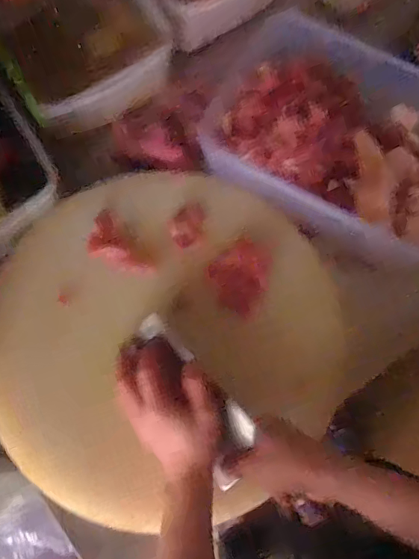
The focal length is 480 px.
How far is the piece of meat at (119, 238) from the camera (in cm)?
62.8
